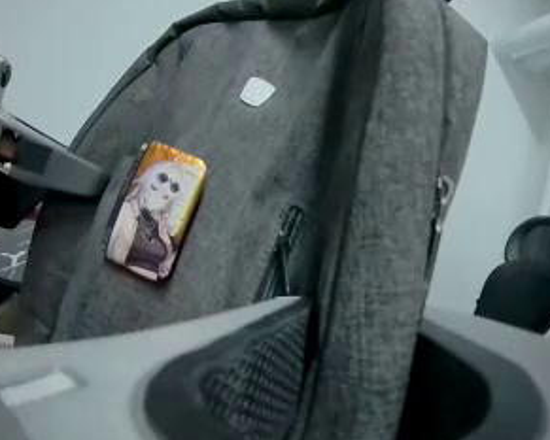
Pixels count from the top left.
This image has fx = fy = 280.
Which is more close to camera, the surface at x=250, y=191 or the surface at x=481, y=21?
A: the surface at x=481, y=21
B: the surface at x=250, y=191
B
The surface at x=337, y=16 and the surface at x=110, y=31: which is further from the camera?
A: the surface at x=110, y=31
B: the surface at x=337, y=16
A
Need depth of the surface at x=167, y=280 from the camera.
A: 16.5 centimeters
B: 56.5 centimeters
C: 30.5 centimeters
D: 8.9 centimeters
A
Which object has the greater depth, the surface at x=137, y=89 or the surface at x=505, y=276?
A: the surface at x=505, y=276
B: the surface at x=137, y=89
A
